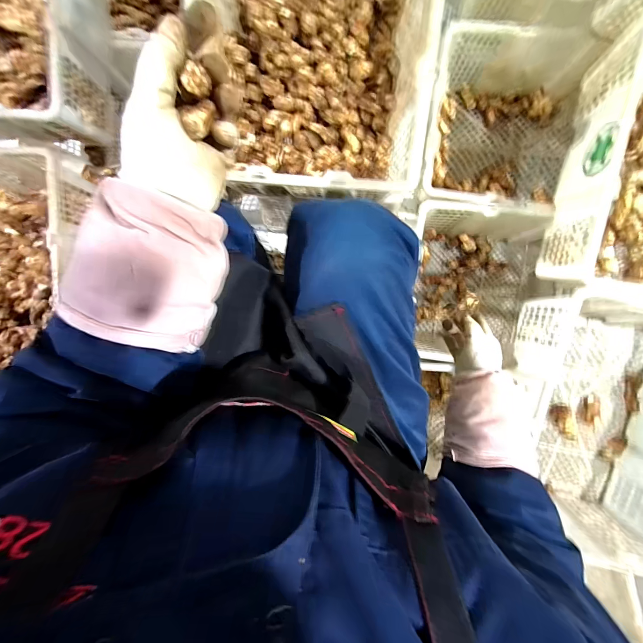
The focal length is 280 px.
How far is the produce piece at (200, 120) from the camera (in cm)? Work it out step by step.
Edges: (191, 105), (202, 140)
Actual size: about 2.9 cm
Size in pixels = sqrt((202 - 191)^2 + (140 - 105)^2) = 37 px
Depth = focal length * actual size / size in pixels = 280 * 2.9 / 37 = 21.9 cm
